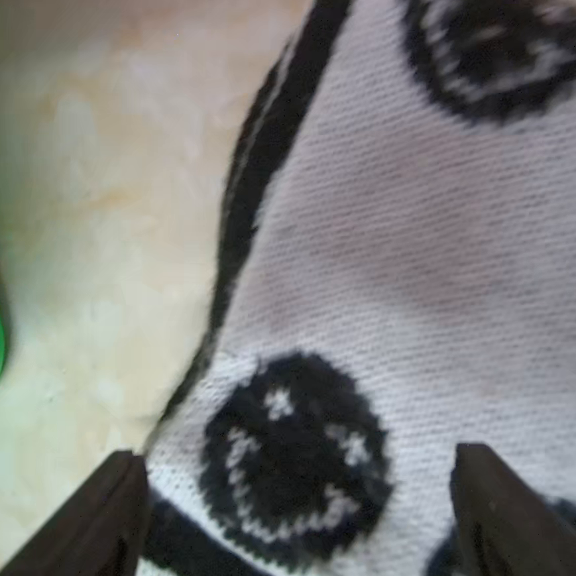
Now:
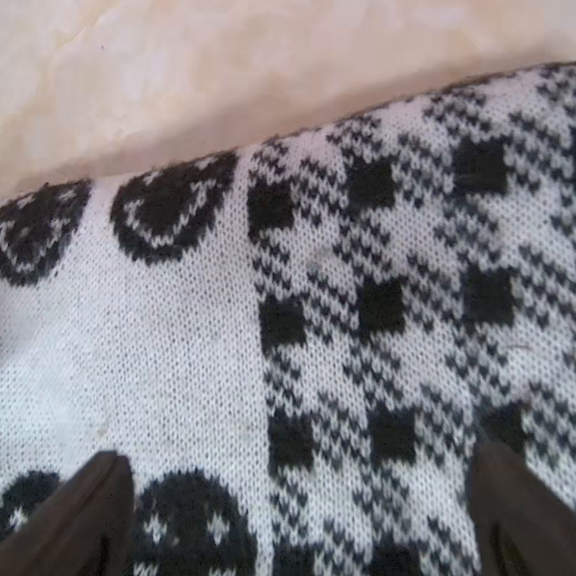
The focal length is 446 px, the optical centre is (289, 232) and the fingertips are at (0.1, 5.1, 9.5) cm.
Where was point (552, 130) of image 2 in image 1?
out of view
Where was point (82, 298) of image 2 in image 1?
[554, 194]
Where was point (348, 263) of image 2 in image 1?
out of view
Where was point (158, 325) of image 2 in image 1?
out of view
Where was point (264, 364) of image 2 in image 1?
out of view
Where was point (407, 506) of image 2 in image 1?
out of view
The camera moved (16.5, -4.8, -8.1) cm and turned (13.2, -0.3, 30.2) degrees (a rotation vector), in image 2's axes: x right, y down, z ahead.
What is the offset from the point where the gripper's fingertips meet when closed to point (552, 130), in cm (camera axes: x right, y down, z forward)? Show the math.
Match in image 1: out of view, so can't triangulate
Estimated depth ≈ 16.4 cm
Right of the camera ≈ 9.7 cm
Down from the camera ≈ -3.5 cm
From the fingertips = (right, down, depth) − fingertips = (9.7, -3.5, 16.4) − (0.1, 5.1, 9.5) = (9.6, -8.6, 6.9) cm
Is that point where the fingertips would close? no
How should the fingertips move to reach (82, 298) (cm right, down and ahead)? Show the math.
Match in image 1: (554, 194)
Lens distortion: small
With the camera's turn undone = (554, 194) rotated by (-13.2, 0.3, -30.2) degrees = (522, 166)
Shift in x = 522 − 82 = 440 px
Pixels from centre = 522 − 289 = 233 px
Depth = (focal length × move right − pixels from centre × move ahead) / shift = (446 × 16.5 − 233 × (-8.1)) / 440 = (7359 − (-1887.3)) / 440 = 9246.3 / 440 = 21.0 cm
Right of the camera ≈ -9.8 cm
Down from the camera ≈ 2.9 cm
From the fingertips = (right, down, depth) − fingertips = (-9.8, 2.9, 21.0) − (0.1, 5.1, 9.5) = (-9.9, -2.2, 11.5) cm
Is that point where the fingertips would close? no
